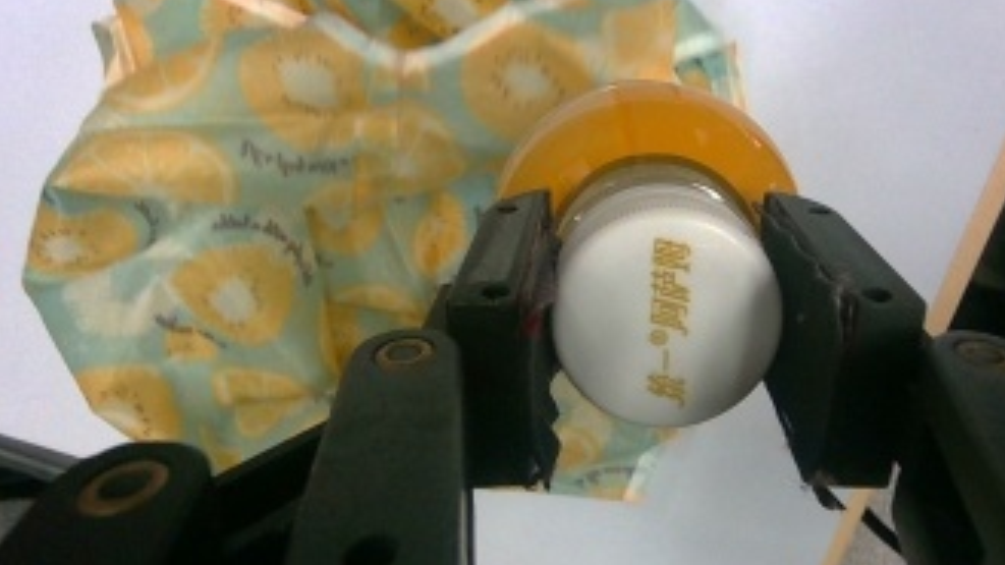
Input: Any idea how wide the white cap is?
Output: 0.030 meters
